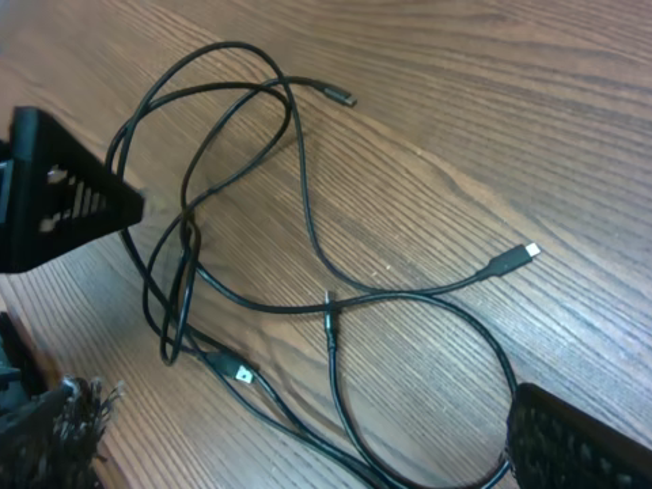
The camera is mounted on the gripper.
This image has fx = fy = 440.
(1) Which is closer: the spot at pixel (x=290, y=400), the spot at pixel (x=224, y=44)?
Solution: the spot at pixel (x=290, y=400)
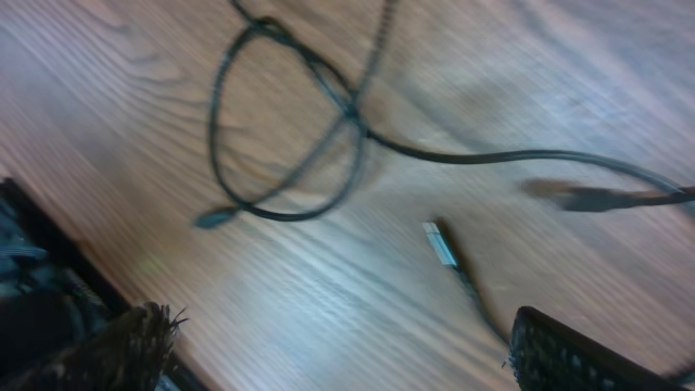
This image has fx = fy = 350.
(2) Which is closer: the spot at pixel (x=43, y=298), the spot at pixel (x=505, y=96)?
Solution: the spot at pixel (x=505, y=96)
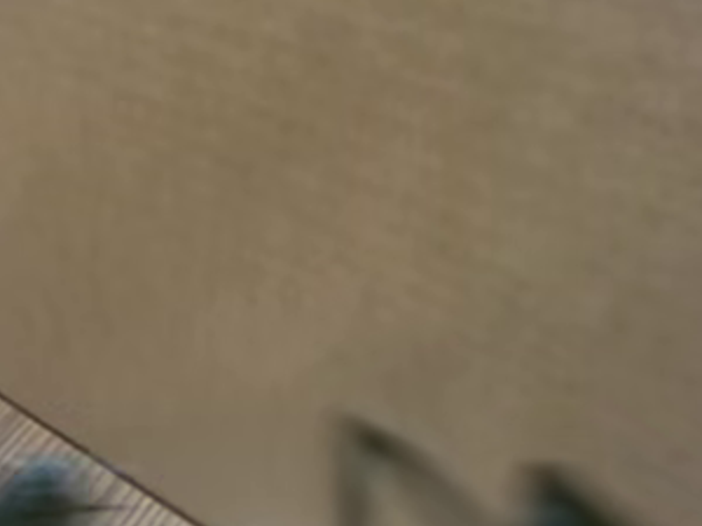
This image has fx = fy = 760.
(3) Which is closer: the spot at pixel (x=160, y=379), the spot at pixel (x=382, y=61)?
Solution: the spot at pixel (x=382, y=61)
